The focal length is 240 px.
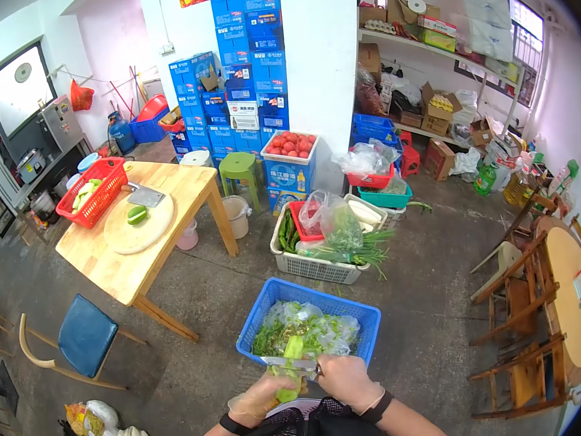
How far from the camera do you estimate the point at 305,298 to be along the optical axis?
1.125 metres

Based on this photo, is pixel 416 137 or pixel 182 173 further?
pixel 416 137

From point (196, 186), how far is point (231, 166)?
0.518m

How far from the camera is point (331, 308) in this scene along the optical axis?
1137 millimetres

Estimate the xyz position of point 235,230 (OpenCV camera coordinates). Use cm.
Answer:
(-35.2, 7.7, 147.9)

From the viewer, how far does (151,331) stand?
3.409 ft

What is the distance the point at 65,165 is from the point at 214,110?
129.6 centimetres

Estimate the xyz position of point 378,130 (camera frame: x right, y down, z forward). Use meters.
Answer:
(0.630, -0.614, 1.506)

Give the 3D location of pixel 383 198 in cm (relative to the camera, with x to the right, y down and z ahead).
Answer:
(58.4, -12.3, 139.9)

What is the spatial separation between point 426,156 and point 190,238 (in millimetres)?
2220

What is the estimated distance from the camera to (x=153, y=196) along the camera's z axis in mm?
845

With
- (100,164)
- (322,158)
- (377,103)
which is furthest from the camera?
(377,103)

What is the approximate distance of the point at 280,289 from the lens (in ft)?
3.713

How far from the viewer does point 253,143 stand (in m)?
1.545

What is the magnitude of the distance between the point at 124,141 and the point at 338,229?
2.055 meters

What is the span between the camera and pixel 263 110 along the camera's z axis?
4.426 feet

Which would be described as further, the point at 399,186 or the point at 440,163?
the point at 440,163

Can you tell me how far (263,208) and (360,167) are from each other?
2.570ft

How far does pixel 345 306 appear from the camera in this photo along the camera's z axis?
107.3 centimetres

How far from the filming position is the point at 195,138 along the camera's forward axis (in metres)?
1.528

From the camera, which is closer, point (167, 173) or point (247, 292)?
point (167, 173)

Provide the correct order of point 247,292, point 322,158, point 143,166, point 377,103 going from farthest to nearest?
point 377,103 > point 322,158 > point 247,292 > point 143,166

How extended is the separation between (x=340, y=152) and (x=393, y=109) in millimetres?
1130
